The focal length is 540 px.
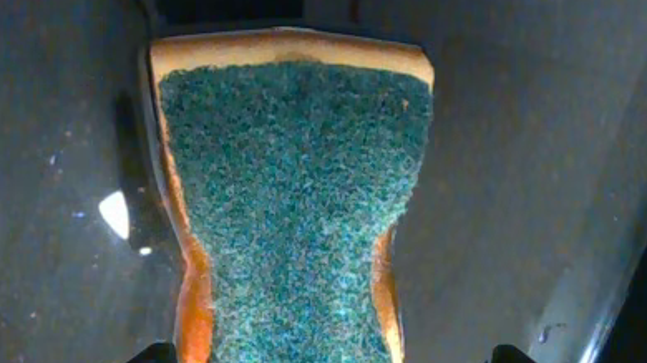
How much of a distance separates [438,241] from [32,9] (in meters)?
0.108

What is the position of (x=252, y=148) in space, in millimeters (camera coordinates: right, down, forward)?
(-12, -6, 94)

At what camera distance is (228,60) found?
0.299ft

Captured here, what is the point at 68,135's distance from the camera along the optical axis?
0.118m

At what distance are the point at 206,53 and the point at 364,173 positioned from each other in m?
0.034

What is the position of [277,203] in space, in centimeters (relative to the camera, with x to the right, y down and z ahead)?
(-0.8, 0.4, 9.7)

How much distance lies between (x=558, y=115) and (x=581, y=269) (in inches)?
1.87

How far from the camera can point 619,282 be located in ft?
0.504

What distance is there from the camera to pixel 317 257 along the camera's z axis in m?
0.100

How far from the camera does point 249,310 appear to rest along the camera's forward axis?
4.03 inches

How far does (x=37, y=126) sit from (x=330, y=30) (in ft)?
0.219

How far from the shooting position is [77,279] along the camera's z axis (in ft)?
0.424

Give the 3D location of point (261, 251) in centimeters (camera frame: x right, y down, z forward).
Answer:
(-1.1, 1.3, 10.0)

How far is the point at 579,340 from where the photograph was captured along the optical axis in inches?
6.33

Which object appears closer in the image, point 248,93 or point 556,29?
point 248,93

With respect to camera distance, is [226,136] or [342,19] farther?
[342,19]

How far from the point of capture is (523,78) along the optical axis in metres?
0.131

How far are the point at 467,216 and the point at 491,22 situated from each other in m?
0.049

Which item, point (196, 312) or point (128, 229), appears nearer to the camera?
point (196, 312)

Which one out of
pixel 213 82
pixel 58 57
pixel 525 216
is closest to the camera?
pixel 213 82

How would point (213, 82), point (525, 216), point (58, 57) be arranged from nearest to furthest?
point (213, 82) → point (58, 57) → point (525, 216)

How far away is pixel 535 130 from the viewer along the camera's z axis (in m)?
0.136

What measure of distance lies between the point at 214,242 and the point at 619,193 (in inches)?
4.38
